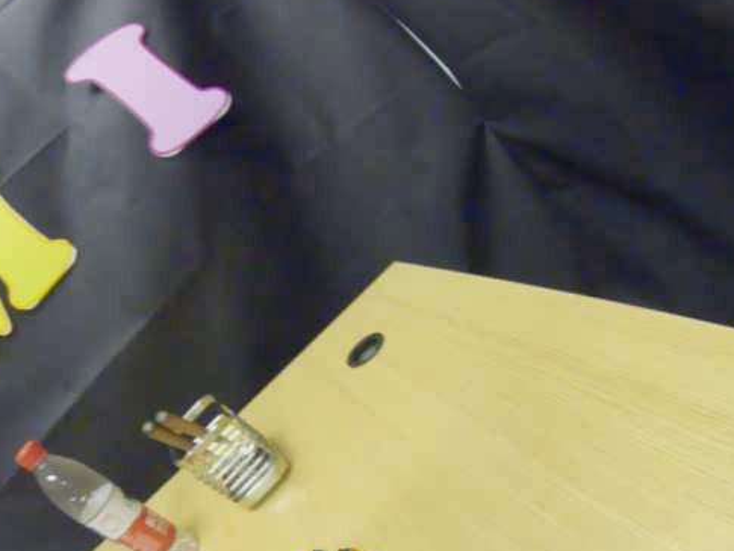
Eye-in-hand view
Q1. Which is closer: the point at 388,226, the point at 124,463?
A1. the point at 124,463

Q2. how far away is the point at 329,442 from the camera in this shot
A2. ~0.469 meters

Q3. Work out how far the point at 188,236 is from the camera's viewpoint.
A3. ~0.772 meters

